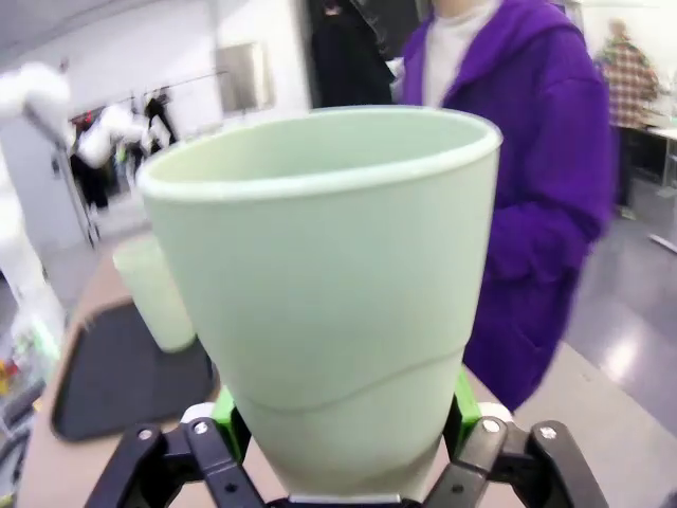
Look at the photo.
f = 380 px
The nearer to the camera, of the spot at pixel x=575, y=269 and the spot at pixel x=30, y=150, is the spot at pixel x=575, y=269.
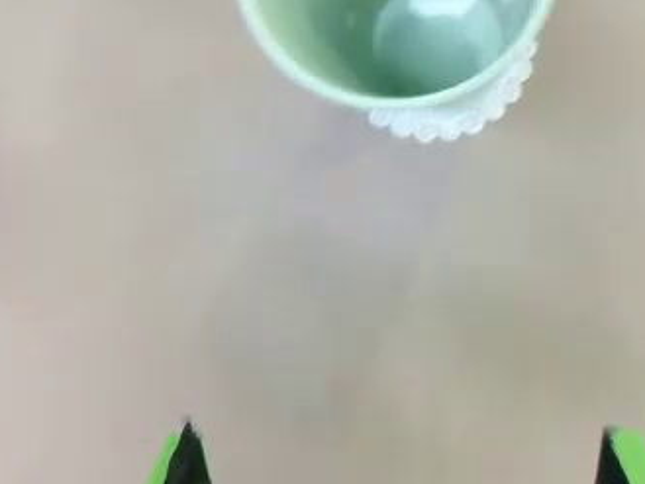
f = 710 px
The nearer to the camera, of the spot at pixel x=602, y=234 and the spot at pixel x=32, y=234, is the spot at pixel x=602, y=234.
